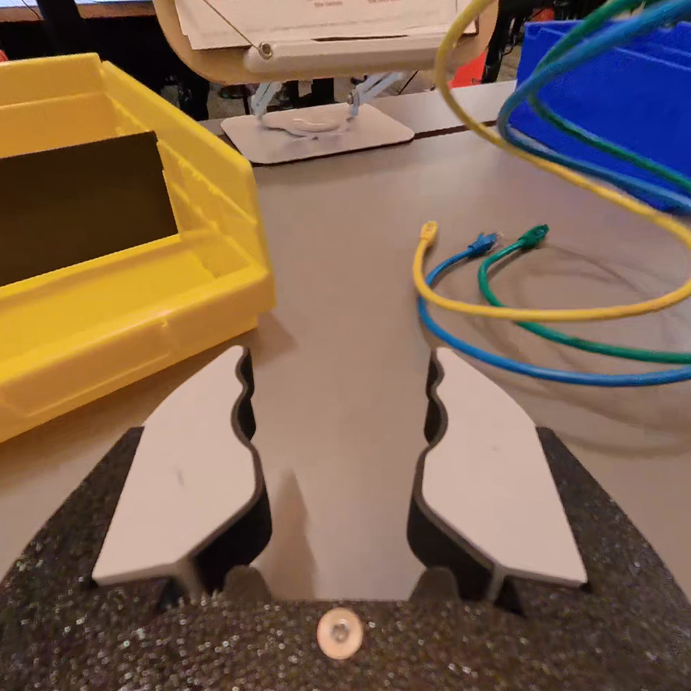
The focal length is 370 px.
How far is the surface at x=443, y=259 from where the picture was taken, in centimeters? 32.0 cm.
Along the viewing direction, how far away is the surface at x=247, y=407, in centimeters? 10.0 cm.
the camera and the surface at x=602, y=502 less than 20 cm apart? Yes.
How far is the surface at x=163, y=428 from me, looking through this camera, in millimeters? 86 mm.
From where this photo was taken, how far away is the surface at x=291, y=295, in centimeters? 28.2 cm.
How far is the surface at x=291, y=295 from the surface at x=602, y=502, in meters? 0.241 m.
